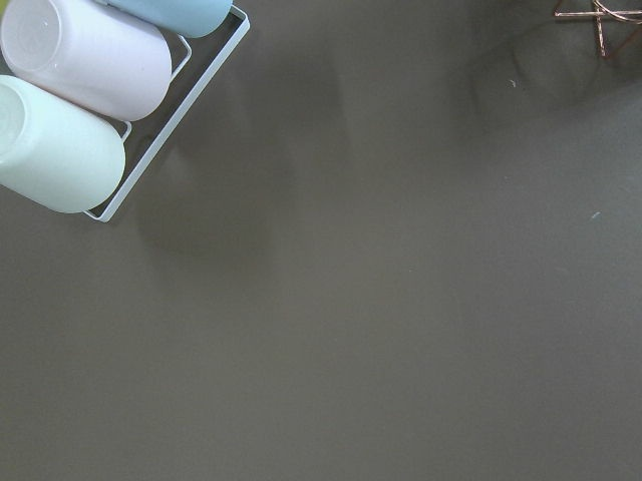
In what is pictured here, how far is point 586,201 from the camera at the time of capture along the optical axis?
404 millimetres

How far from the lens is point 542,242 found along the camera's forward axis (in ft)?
1.316

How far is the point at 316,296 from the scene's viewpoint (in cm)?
40.2

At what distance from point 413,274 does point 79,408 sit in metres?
0.307

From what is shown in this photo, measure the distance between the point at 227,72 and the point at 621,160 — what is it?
360mm

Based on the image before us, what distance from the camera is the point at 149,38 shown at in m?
0.317

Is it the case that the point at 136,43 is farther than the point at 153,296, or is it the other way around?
the point at 153,296

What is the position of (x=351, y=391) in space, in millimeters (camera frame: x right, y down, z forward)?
(25, 124, 391)

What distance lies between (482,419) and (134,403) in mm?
291

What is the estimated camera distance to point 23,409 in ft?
1.305

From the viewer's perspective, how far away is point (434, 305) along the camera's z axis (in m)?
0.398

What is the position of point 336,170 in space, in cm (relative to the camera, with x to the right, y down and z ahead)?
(1.3, -6.4, 41.5)

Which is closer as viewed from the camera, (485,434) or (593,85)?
(485,434)

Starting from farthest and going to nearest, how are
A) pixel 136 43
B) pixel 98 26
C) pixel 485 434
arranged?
1. pixel 485 434
2. pixel 136 43
3. pixel 98 26

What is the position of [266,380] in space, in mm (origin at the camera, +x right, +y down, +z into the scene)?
(-47, 116, 394)

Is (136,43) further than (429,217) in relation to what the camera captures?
No

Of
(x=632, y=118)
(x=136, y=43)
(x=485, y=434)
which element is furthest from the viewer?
(x=632, y=118)

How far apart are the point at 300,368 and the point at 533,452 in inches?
7.96

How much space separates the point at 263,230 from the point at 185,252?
0.234 ft

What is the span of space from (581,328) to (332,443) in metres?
0.229

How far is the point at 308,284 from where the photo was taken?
0.403 meters

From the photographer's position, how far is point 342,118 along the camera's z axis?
0.420 m

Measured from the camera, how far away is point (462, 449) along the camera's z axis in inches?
15.06
